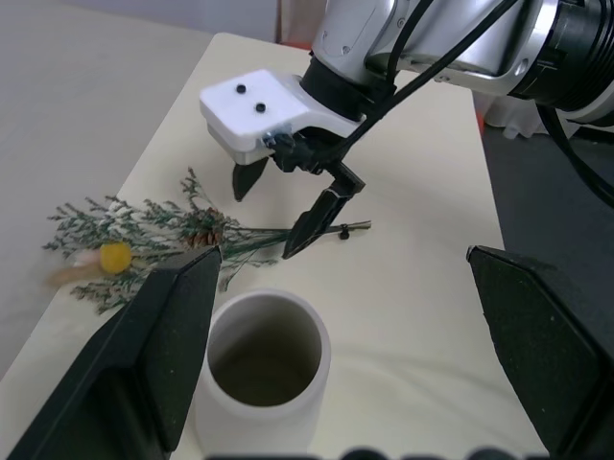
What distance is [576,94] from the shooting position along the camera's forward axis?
8.45 inches

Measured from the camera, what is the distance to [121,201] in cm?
36.2

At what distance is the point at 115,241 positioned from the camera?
29.8cm

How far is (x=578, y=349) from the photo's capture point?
6.4 cm

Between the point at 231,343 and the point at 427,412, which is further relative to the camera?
the point at 427,412

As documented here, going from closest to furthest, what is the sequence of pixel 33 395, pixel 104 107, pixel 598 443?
1. pixel 598 443
2. pixel 33 395
3. pixel 104 107

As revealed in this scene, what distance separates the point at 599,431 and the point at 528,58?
195mm

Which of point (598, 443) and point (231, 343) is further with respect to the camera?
point (231, 343)

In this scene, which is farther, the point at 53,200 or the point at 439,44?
the point at 53,200

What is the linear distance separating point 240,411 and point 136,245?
0.20 meters

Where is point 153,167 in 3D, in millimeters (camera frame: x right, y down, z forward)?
(-165, -69, 402)

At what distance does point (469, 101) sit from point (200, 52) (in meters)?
0.41

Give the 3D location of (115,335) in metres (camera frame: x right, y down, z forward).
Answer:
(-0.032, 0.018, 0.063)

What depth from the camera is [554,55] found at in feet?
0.65

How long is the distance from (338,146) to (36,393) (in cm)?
27.3

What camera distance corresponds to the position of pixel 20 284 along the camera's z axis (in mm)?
310

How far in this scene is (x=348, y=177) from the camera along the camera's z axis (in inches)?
10.36

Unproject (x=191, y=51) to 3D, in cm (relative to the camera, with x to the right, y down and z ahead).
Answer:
(-17.3, -27.0, 55.8)

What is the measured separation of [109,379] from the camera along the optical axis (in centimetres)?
5.8

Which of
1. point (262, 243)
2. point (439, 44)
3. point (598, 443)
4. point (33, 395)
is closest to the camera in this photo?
point (598, 443)

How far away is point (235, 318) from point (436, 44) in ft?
0.59

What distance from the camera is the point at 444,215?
0.41 metres

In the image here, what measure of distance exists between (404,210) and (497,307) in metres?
0.33
